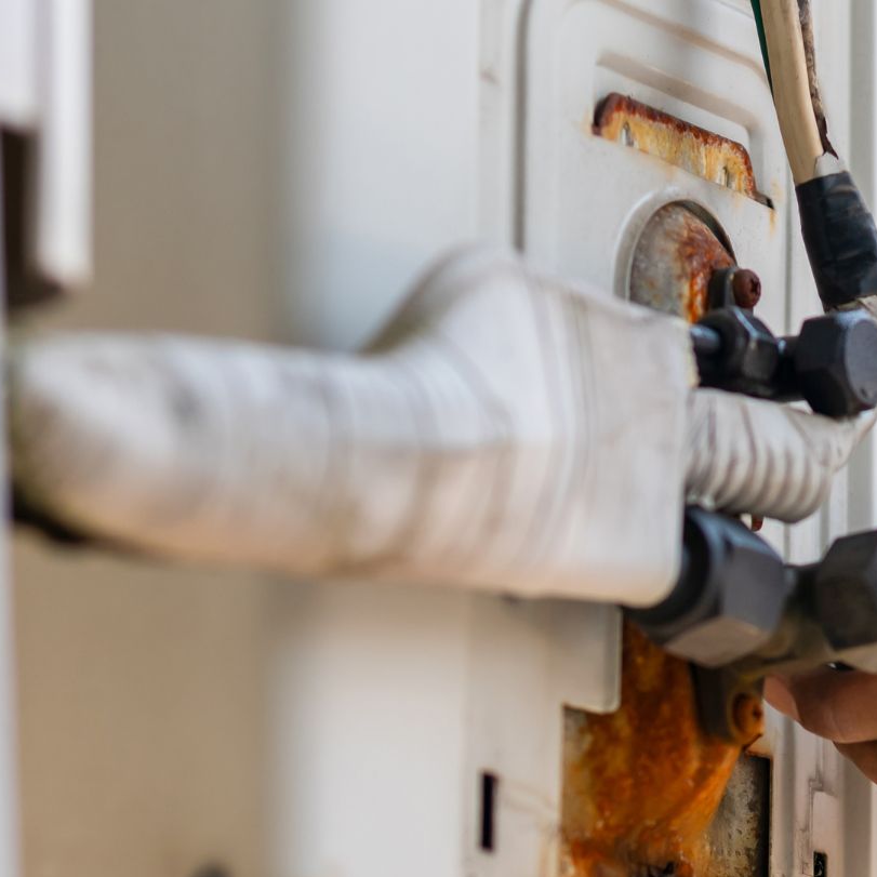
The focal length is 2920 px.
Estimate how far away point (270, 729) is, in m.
0.555
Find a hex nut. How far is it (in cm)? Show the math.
Pixel: (720, 593)
Endpoints: (687, 660), (753, 532)
Size in the image = √((753 − 687)² + (660 − 532)²) = 144 px
Actual size ≈ 3.0 cm
Distance from the camera = focal length × actual size / size in the image = 2920 × 3.0 / 144 = 60.8 cm
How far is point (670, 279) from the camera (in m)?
0.676
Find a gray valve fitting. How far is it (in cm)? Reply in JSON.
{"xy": [799, 603], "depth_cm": 63.0}
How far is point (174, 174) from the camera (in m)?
0.558
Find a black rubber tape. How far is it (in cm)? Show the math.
Pixel: (840, 239)
Endpoints: (820, 175), (859, 297)
Size in the image = √((859 − 820)² + (297 − 175)²) = 128 px
Actual size ≈ 3.0 cm
Distance from the camera = focal length × actual size / size in the image = 2920 × 3.0 / 128 = 68.4 cm
